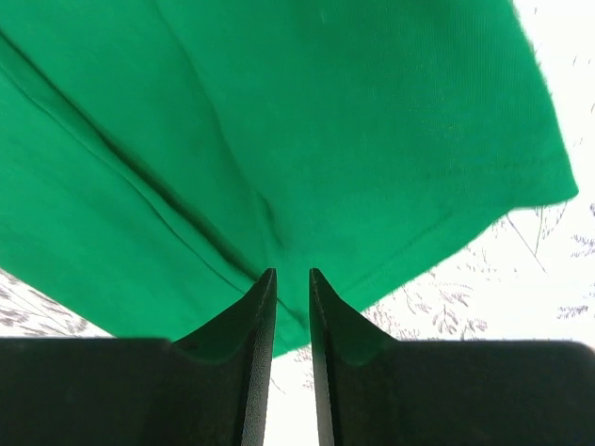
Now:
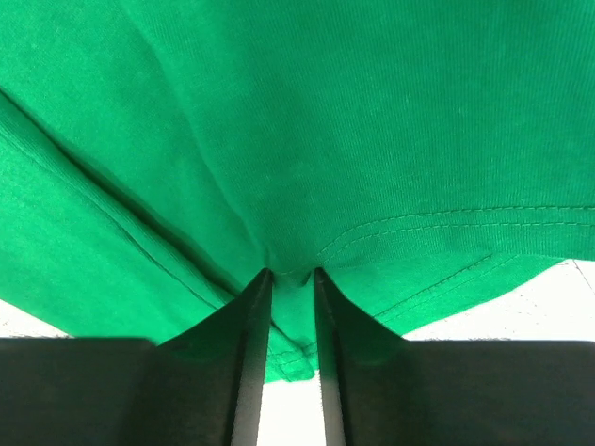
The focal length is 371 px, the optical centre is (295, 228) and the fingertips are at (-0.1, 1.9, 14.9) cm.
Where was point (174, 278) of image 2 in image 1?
[192, 251]
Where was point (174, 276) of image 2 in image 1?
[192, 249]
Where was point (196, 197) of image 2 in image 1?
[211, 176]
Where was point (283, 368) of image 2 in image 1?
[283, 337]
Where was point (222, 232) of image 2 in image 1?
[233, 211]
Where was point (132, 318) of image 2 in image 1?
[146, 301]
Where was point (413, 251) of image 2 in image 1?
[387, 217]
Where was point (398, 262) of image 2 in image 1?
[376, 228]
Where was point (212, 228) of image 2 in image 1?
[224, 206]
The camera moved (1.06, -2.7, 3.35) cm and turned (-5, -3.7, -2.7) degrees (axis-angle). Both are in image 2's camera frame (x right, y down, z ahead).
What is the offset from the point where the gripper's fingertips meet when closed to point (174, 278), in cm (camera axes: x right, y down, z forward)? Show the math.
Match in image 1: (192, 251)
Lens distortion: small
Corrected for the turn = (192, 251) rotated by (5, 3.7, 2.7) degrees = (217, 214)
Shift in y = 214 - 278 = -64 px
Pixels from centre = 214 - 228 = -14 px
Depth = (focal length × move down - pixels from centre × move ahead) / shift = (371 × (-2.7) - (-14) × 3.35) / (-64) = (-1001.7 - (-46.9)) / (-64) = -954.8 / (-64) = 14.9 cm
Right of the camera = (x - centre x) × depth / focal length = (174 - 295) × 14.9 / 371 = -4.9 cm
Down from the camera = (y - centre y) × depth / focal length = (278 - 228) × 14.9 / 371 = 2.0 cm
From the fingertips = (right, down, depth) - fingertips = (-4.9, 2.0, 14.9) - (-0.1, 1.9, 14.9) = (-4.8, 0.1, 0.0) cm
Between the fingers? maybe
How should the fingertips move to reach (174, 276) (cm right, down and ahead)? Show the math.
Match in image 1: (192, 249)
Lens distortion: small
Corrected for the turn = (192, 249) rotated by (5, 3.7, 2.7) degrees = (217, 212)
Shift in y = 212 - 276 = -64 px
Pixels from centre = 212 - 228 = -16 px
Depth = (focal length × move down - pixels from centre × move ahead) / shift = (371 × (-2.7) - (-16) × 3.35) / (-64) = (-1001.7 - (-53.6)) / (-64) = -948.1 / (-64) = 14.8 cm
Right of the camera = (x - centre x) × depth / focal length = (174 - 295) × 14.8 / 371 = -4.8 cm
Down from the camera = (y - centre y) × depth / focal length = (276 - 228) × 14.8 / 371 = 1.9 cm
From the fingertips = (right, down, depth) - fingertips = (-4.8, 1.9, 14.8) - (-0.1, 1.9, 14.9) = (-4.7, 0.0, -0.1) cm
Between the fingers? maybe
